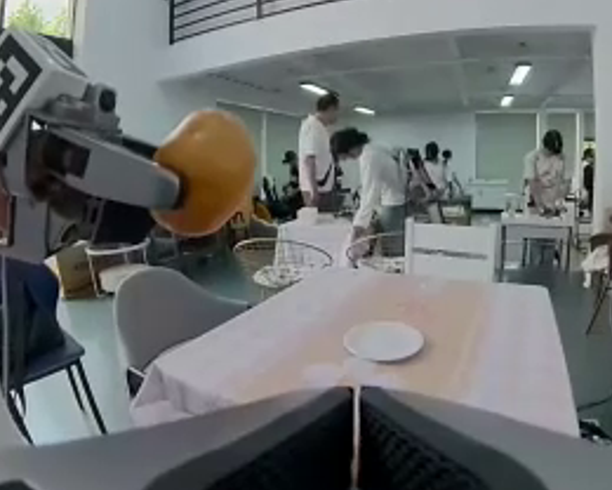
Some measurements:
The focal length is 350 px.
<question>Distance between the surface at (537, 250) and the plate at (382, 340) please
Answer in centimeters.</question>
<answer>368 centimeters</answer>
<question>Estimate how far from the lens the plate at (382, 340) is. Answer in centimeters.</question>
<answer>68 centimeters</answer>
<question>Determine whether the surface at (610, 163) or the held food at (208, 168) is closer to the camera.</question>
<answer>The held food at (208, 168)</answer>
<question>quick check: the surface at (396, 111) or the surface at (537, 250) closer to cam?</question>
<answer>The surface at (537, 250)</answer>
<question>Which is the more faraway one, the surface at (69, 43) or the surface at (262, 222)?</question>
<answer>The surface at (262, 222)</answer>
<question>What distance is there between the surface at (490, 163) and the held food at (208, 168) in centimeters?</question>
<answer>667 centimeters</answer>
